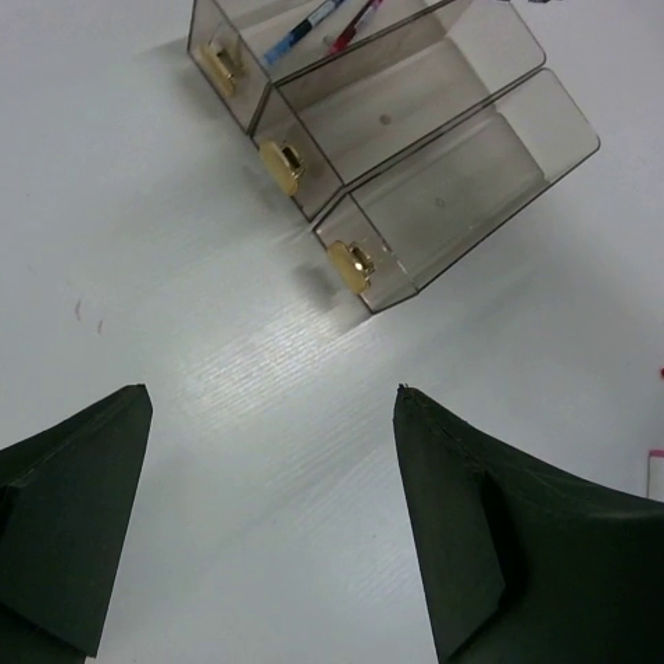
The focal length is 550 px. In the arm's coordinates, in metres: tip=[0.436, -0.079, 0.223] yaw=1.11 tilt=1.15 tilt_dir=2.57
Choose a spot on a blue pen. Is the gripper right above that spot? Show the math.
Blue pen: at (303, 32)
Going straight down, the gripper lands at: (194, 444)
Error right in the image ≈ 0.068 m
Error up in the image ≈ 0.313 m
Image right, in the arm's axes = (cos(yaw), sin(yaw)) = (cos(1.11), sin(1.11)) = (0.445, 0.896)
Image up, in the arm's axes = (-sin(yaw), cos(yaw)) = (-0.896, 0.445)
Move = error right × image right + error up × image up = 0.068 × (0.445, 0.896) + 0.313 × (-0.896, 0.445) = (-0.250, 0.200) m
Goal = tip + move = (0.436, -0.079) + (-0.250, 0.200) = (0.186, 0.121) m
Distance to move = √((-0.250)² + 0.200²) = 0.320 m
Lined up (within 0.02 m)? 0.320 ≥ 0.02, so no
